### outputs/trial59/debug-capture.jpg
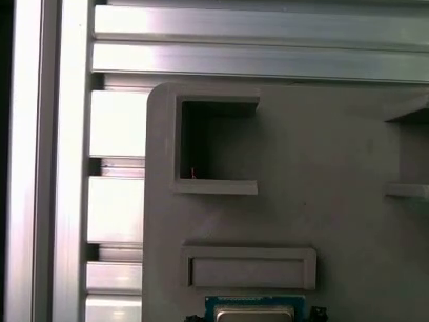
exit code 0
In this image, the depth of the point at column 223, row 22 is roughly 198 millimetres.
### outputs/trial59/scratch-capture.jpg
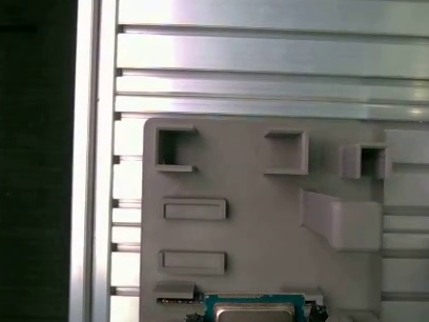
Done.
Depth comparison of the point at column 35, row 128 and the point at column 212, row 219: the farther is the point at column 35, row 128.
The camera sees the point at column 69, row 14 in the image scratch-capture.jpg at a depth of 1239 millimetres.
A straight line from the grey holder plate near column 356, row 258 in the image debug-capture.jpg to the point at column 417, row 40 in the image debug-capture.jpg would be 107 millimetres long.
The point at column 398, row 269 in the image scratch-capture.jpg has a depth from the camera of 379 millimetres.
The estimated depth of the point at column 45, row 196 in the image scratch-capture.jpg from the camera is 1235 millimetres.
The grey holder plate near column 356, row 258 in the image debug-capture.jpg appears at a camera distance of 186 millimetres.
